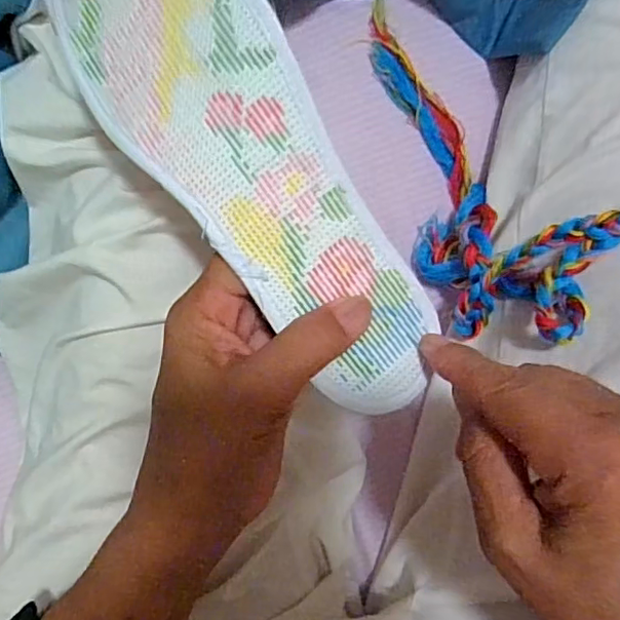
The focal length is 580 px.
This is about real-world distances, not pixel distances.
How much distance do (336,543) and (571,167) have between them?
9.84 inches

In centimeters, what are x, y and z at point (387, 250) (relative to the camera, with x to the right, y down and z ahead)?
(3.0, -2.3, 23.9)

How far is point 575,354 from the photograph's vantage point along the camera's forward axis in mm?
306

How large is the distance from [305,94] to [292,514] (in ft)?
0.710

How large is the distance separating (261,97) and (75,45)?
0.290ft

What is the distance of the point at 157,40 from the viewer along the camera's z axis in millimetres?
227

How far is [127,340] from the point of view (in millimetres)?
270

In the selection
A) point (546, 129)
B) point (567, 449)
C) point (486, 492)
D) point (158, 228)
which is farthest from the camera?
point (546, 129)

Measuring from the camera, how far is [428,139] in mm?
377

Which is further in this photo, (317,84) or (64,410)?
(317,84)

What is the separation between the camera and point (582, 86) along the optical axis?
0.333 meters

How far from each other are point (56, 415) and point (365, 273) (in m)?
0.178

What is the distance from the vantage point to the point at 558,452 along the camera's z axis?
7.04 inches

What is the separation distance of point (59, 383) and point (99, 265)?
0.070 metres

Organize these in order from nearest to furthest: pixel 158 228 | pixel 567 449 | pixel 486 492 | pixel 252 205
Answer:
pixel 567 449
pixel 486 492
pixel 252 205
pixel 158 228

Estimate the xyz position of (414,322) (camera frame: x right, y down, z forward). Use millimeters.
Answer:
(42, 6, 242)

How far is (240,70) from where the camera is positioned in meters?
0.221

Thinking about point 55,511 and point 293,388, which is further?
point 55,511

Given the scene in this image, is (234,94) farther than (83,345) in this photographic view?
No

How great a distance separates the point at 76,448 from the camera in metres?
0.278

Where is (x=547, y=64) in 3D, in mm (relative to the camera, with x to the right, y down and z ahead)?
(130, -135, 346)

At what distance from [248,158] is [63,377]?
0.152m

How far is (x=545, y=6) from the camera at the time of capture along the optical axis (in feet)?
1.148
